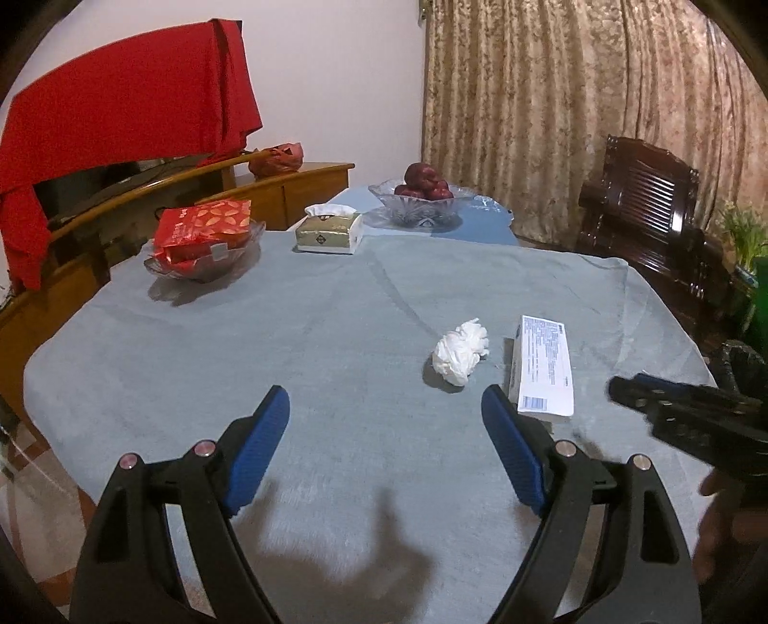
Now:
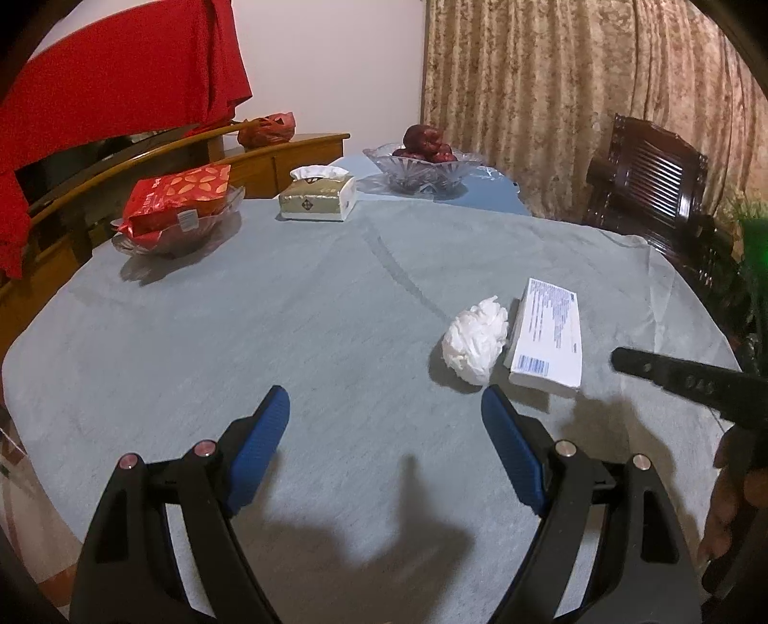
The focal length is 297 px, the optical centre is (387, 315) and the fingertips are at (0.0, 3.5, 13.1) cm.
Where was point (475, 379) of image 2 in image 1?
[457, 381]
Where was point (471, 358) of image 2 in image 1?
[453, 365]
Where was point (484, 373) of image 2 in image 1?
[463, 376]
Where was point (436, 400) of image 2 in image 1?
[427, 400]
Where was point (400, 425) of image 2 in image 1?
[393, 423]
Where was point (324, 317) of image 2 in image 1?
[338, 336]
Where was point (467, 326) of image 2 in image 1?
[450, 342]
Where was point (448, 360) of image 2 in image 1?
[436, 367]
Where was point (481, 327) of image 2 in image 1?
[461, 342]
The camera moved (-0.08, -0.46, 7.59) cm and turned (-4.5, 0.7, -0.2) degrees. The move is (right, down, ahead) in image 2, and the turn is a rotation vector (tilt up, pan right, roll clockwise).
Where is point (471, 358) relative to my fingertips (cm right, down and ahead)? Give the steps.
In image 1: (453, 365)
Lens distortion: small
Without the rotation = (453, 365) rotated by (4.5, -0.7, 0.2) degrees = (448, 341)
Disparity in x = 448 − 471 = -23 px
Pixels from centre = 448 − 387 = 61 px
Depth = (focal length × move right − pixels from centre × move ahead) ÷ disparity = (297 × (-0.08) − 61 × 7.59) ÷ (-23) = (-23.76 − 462.99) ÷ (-23) = -486.75 ÷ (-23) = 21.2 cm
Right of the camera ≈ 6.3 cm
Down from the camera ≈ 3.2 cm
Offset = (right, down, depth) − fingertips = (6.3, 3.2, 21.2) − (0.0, 3.5, 13.1) = (6.3, -0.3, 8.1) cm
Between the fingers? no
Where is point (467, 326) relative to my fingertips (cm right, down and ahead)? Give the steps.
In image 1: (450, 342)
Lens distortion: small
Without the rotation = (450, 342) rotated by (4.5, -0.7, 0.2) degrees = (446, 319)
Disparity in x = 446 − 467 = -21 px
Pixels from centre = 446 − 387 = 59 px
Depth = (focal length × move right − pixels from centre × move ahead) ÷ disparity = (297 × (-0.08) − 59 × 7.59) ÷ (-21) = (-23.76 − 447.81) ÷ (-21) = -471.57 ÷ (-21) = 22.5 cm
Right of the camera ≈ 6.2 cm
Down from the camera ≈ 0.9 cm
Offset = (right, down, depth) − fingertips = (6.2, 0.9, 22.5) − (0.0, 3.5, 13.1) = (6.2, -2.6, 9.4) cm
Between the fingers? no
